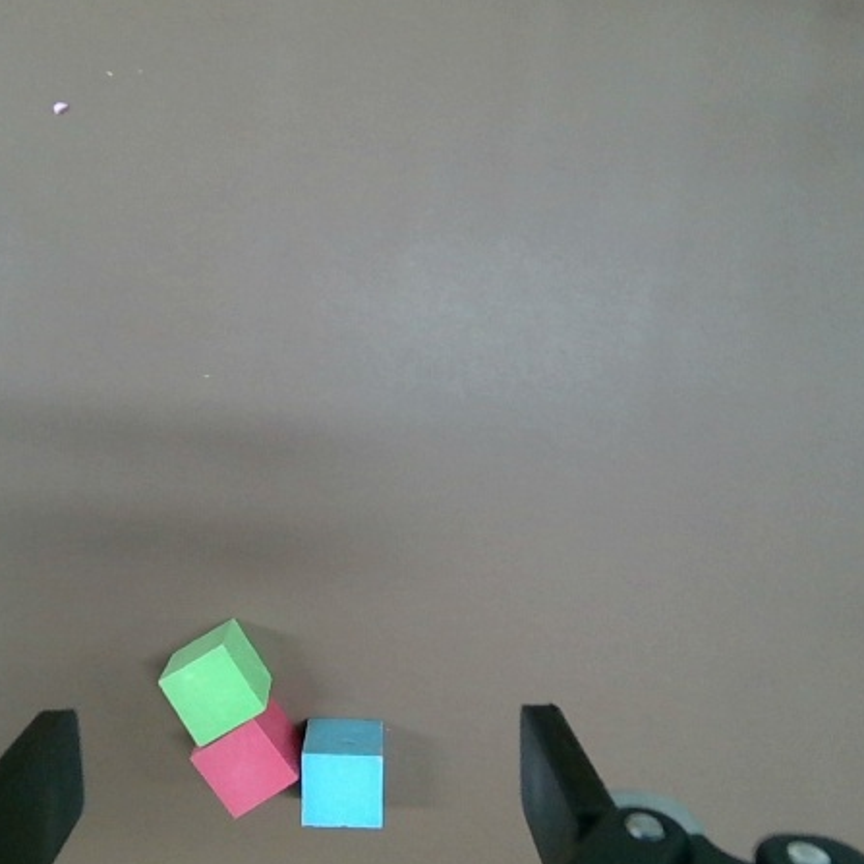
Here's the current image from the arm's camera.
Q: The pink block seen at 252,764 wider than 10 cm?
A: No
Q: Does the pink block seen at 252,764 need moving right or left to be centred horizontally in the frame?
A: Right
Q: Hey, can you tell me if the light blue cube seen at 341,758 is wider than 4.3 cm?
A: Yes
Q: where is the pink block seen at 252,764 relative to the light blue cube seen at 341,758 in camera left/right, up/down, forward/back terms?
A: Left: 6.7 cm / down: 0.4 cm / back: 0.2 cm
